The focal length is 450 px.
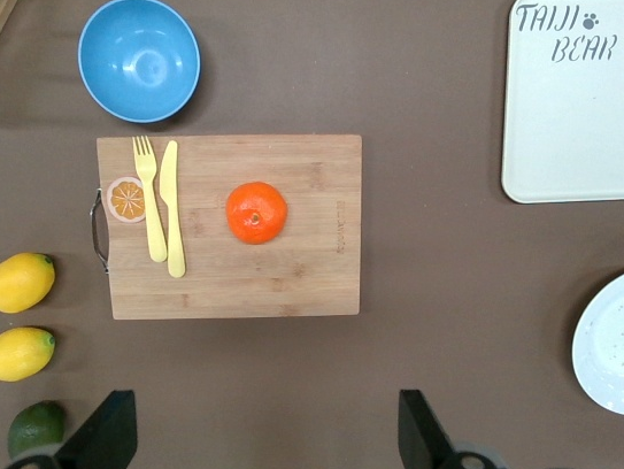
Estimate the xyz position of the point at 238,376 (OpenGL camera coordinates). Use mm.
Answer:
(-103, -199, -622)

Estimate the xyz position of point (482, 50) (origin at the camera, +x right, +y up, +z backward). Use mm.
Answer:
(215, 234, -567)

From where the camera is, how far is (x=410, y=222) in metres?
0.60

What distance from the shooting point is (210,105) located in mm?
554

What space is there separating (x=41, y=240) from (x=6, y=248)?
0.159 feet

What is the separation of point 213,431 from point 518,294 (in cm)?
47.5

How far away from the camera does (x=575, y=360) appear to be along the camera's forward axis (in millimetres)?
625

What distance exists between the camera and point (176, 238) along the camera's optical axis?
1.853 feet

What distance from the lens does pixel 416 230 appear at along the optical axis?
1.980 feet

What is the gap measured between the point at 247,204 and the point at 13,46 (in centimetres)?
34.8

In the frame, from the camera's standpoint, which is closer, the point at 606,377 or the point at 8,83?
the point at 8,83

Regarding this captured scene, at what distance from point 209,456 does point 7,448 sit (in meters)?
0.29

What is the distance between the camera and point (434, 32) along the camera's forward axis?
559mm

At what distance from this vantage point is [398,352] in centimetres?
63.3

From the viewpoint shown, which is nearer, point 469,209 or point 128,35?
point 128,35

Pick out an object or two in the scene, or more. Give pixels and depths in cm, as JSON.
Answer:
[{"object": "dark green fruit", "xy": [36, 427], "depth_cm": 55.6}]

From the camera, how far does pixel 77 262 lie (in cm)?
57.7

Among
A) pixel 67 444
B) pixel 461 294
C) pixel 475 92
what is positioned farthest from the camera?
pixel 461 294
